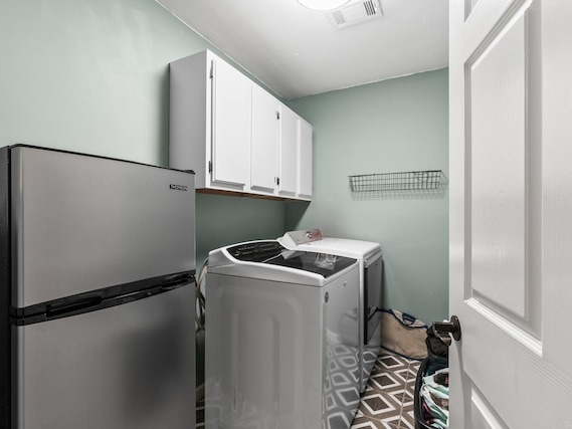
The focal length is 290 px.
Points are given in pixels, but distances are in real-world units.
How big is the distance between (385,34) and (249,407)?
2.55 meters

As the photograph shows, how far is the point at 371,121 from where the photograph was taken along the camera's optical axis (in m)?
2.84

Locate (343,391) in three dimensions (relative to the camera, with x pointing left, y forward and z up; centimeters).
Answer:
(-33, 166, -102)

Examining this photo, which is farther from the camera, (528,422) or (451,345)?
(451,345)

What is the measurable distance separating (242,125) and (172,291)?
1207 mm

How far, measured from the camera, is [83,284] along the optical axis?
840 millimetres

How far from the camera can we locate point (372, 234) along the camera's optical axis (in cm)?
283

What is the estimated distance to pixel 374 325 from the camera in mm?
2387

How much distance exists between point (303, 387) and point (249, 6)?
2.18 m

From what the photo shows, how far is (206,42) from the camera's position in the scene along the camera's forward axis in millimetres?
2104

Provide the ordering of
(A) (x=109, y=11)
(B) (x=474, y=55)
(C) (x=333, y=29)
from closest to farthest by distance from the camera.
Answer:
(B) (x=474, y=55), (A) (x=109, y=11), (C) (x=333, y=29)

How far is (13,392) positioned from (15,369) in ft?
0.19

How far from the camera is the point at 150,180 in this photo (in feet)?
3.45

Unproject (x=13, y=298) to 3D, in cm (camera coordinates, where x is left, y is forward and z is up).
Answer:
(69, 72, -21)

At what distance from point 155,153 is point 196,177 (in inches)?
13.1

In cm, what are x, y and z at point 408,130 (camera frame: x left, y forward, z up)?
(-114, 269, 79)

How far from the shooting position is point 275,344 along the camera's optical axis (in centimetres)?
148

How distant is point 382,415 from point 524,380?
1.71 metres

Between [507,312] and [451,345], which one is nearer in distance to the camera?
[507,312]

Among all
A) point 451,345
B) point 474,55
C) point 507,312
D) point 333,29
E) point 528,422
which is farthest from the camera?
point 333,29

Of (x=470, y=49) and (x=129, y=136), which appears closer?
(x=470, y=49)

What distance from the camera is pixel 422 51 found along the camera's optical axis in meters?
2.29

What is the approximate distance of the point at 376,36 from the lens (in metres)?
2.08
